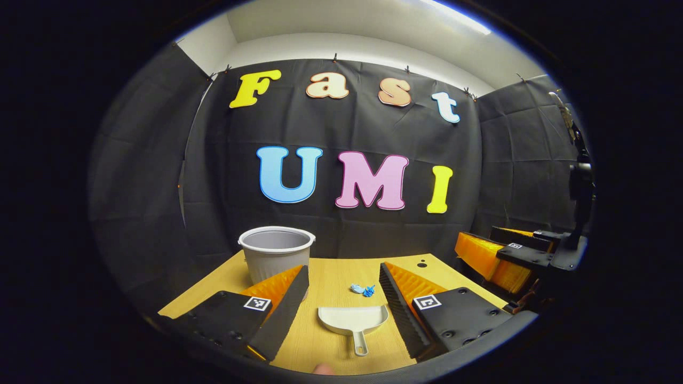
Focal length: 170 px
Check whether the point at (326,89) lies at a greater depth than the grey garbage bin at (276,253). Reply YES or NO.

YES.

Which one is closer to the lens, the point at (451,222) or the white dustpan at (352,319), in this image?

The white dustpan at (352,319).

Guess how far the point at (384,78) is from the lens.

Approx. 80.1 cm.

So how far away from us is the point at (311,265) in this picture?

Approx. 73.0 cm.

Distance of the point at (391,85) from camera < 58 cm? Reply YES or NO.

NO.

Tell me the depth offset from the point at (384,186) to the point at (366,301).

Approx. -37.0 cm.

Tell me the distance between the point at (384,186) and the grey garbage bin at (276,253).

Approx. 63.1 cm.

